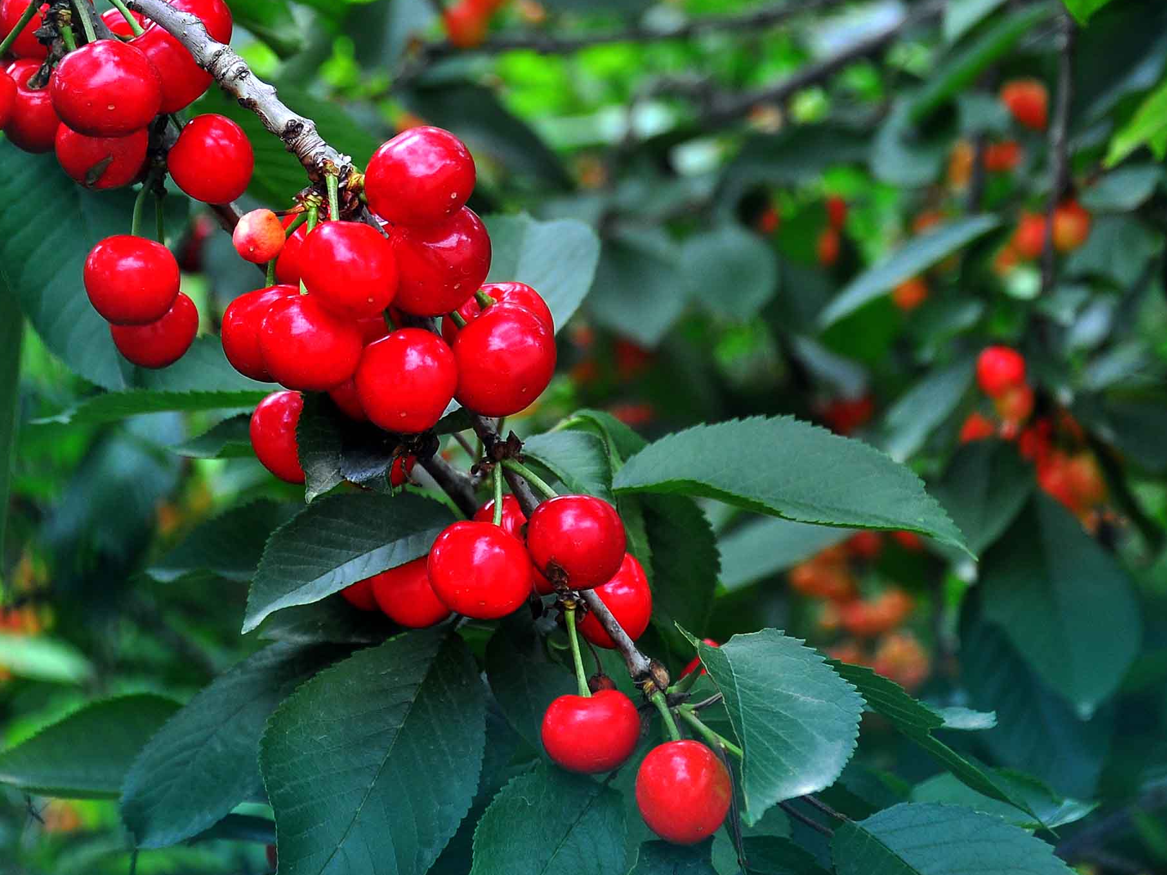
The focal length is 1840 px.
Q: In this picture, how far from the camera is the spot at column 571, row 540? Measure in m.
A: approx. 0.274 m
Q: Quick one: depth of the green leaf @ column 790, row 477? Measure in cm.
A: approx. 29.2 cm
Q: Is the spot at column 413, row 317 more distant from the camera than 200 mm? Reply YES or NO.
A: YES
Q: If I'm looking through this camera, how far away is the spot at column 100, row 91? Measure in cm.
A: approx. 27.7 cm
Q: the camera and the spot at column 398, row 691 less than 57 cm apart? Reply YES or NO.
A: YES
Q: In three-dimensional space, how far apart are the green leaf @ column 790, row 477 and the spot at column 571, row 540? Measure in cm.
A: approx. 4.0 cm
